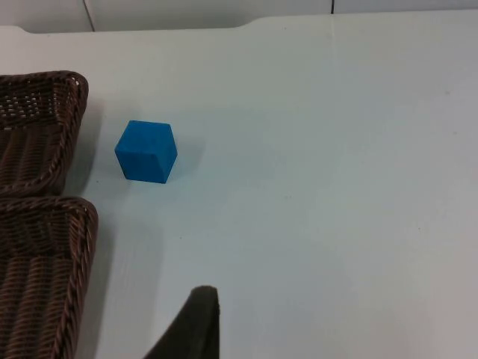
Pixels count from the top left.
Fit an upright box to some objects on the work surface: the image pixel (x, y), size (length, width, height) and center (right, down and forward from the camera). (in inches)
- blue cube: [146, 151], [2.0, 1.9, 1.9], [-4.0, -1.1, 20.4] in

